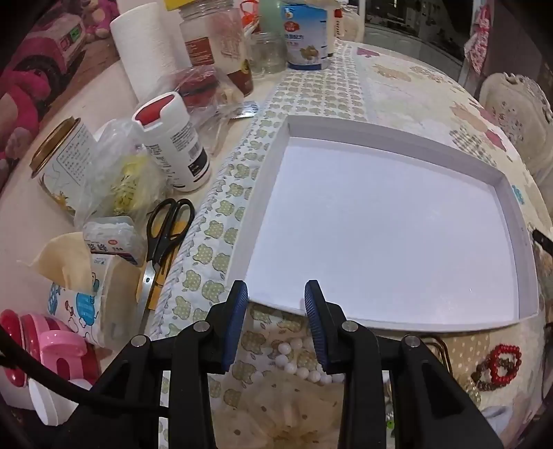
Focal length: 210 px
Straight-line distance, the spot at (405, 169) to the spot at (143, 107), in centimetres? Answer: approx 29.6 centimetres
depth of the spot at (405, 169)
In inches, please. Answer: The depth is 8.3 inches.
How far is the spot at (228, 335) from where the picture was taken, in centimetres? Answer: Approximately 7.5 centimetres.
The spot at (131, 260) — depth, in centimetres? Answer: The spot at (131, 260) sits about 17.7 centimetres away.
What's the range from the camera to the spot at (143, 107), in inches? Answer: Estimated at 6.1 inches.
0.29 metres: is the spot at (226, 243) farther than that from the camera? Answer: No
